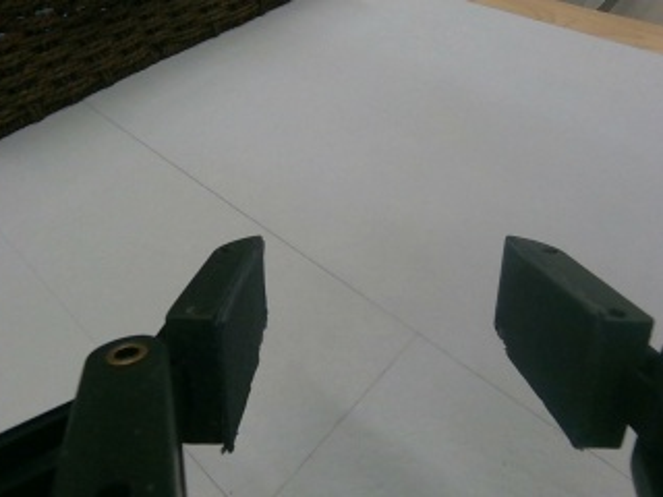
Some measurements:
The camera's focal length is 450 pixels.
Question: I'm trying to tell which is farther from the camera, pixel (616, 230) or pixel (255, 247).
(a) pixel (255, 247)
(b) pixel (616, 230)
Answer: b

Question: What distance separates pixel (173, 261) from the camera?
(a) 22.0 centimetres
(b) 14.7 centimetres
(c) 9.8 centimetres
(d) 33.0 centimetres
Answer: a

Question: Would pixel (556, 65) be more than 60 centimetres from the camera in this shot?
(a) Yes
(b) No
Answer: b

Question: How far into the scene is pixel (489, 348), counting from the camera?
(a) 176.3 centimetres
(b) 82.5 centimetres
(c) 38.6 centimetres
(d) 18.0 centimetres
Answer: d

Question: Pixel (212, 34): more than 60 centimetres from the lens or not?
(a) No
(b) Yes
Answer: a

